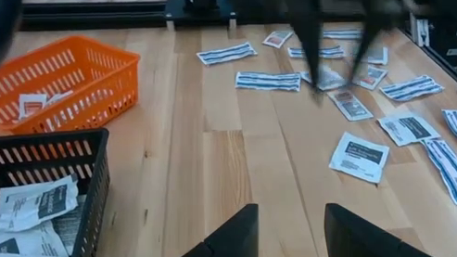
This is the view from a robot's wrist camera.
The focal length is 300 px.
Question: From the camera's view, to reach the white packet @ column 407, row 127, which way must the black basket @ column 19, row 160 travel horizontally?
Answer: Right.

Question: Will the fingertips stop short of the black basket @ column 19, row 160 if the gripper is pushed forward 0.1 metres?
Answer: Yes.

